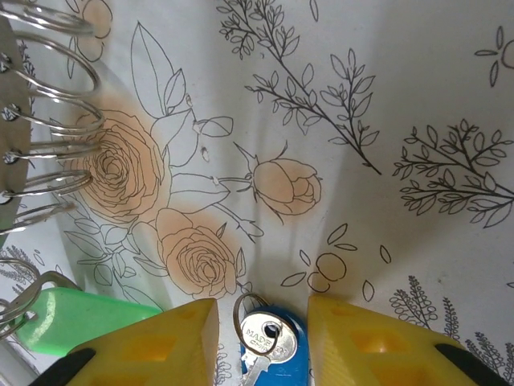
If the robot pushed the blue-tagged key at <267, 338> sideways toward the green tag at <76, 319>, would it push to the right or left, as seen by the camera?
(A) left
(B) right
-> A
To give the blue-tagged key at <267, 338> more sideways clearance from the green tag at <76, 319>, which way should the blue-tagged key at <267, 338> be slid in the image, right or left?
(A) right
(B) left
-> A
